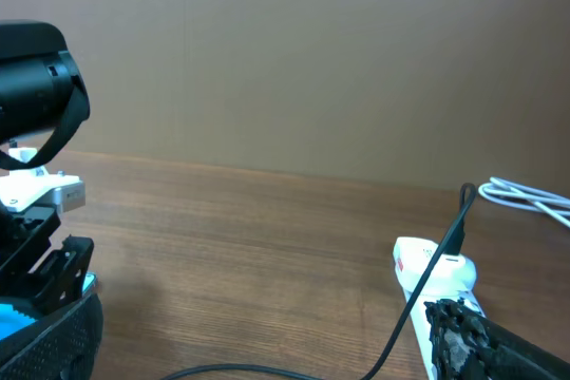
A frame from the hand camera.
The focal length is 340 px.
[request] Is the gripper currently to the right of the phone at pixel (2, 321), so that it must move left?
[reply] yes
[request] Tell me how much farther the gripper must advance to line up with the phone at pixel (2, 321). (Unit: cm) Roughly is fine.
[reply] 15 centimetres
